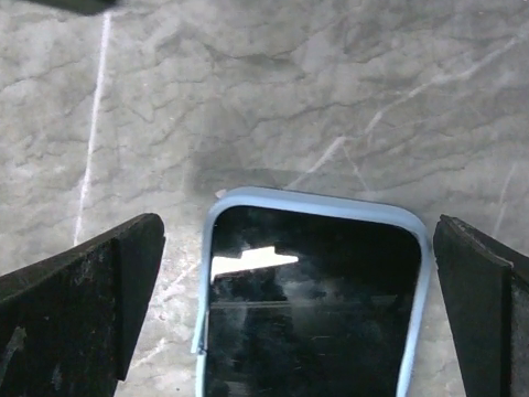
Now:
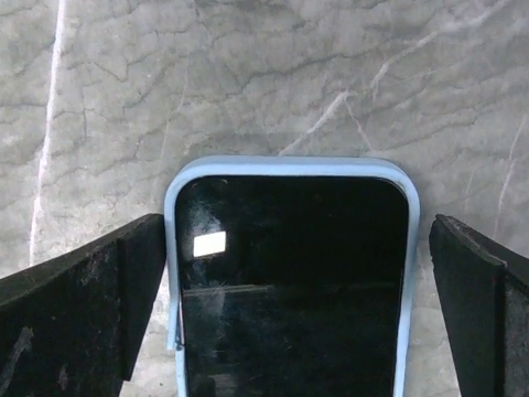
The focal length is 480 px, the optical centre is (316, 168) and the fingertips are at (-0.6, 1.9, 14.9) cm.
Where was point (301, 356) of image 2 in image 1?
[309, 377]
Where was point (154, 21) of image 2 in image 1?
[177, 73]
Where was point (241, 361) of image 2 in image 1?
[255, 373]
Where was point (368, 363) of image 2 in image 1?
[370, 391]
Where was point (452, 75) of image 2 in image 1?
[442, 123]
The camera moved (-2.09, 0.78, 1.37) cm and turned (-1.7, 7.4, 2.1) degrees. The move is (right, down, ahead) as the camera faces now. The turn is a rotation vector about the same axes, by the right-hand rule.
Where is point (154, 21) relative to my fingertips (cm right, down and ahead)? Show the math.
Same point in image 1: (177, 73)
Lens distortion: small
Corrected for the turn = (177, 73) rotated by (1.7, -7.4, -2.1) degrees = (102, 60)
Disparity in x = 102 - 154 = -52 px
Pixels from centre = 102 - 316 = -214 px
Depth = (focal length * move right - pixels from centre * move ahead) / disparity = (480 * (-2.09) - (-214) * 1.37) / (-52) = (-1003.2 - (-293.18)) / (-52) = -710.02 / (-52) = 13.7 cm
Right of the camera = (x - centre x) * depth / focal length = (154 - 316) * 13.7 / 480 = -4.6 cm
Down from the camera = (y - centre y) * depth / focal length = (21 - 168) * 13.7 / 480 = -4.2 cm
Offset = (right, down, depth) - fingertips = (-4.6, -4.2, 13.7) - (-0.6, 1.9, 14.9) = (-4.0, -6.1, -1.2) cm
If I closed now, would that point be between the fingertips? no
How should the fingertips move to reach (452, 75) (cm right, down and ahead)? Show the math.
Same point in image 1: (442, 123)
Lens distortion: small
Corrected for the turn = (442, 123) rotated by (1.7, -7.4, -2.1) degrees = (376, 106)
Disparity in x = 376 - 452 = -76 px
Pixels from centre = 376 - 316 = 60 px
Depth = (focal length * move right - pixels from centre * move ahead) / disparity = (480 * (-2.09) - 60 * 1.37) / (-76) = (-1003.2 - 82.2) / (-76) = -1085.4 / (-76) = 14.3 cm
Right of the camera = (x - centre x) * depth / focal length = (452 - 316) * 14.3 / 480 = 4.1 cm
Down from the camera = (y - centre y) * depth / focal length = (75 - 168) * 14.3 / 480 = -2.8 cm
Offset = (right, down, depth) - fingertips = (4.1, -2.8, 14.3) - (-0.6, 1.9, 14.9) = (4.7, -4.7, -0.6) cm
If I closed now, would that point be between the fingertips? no
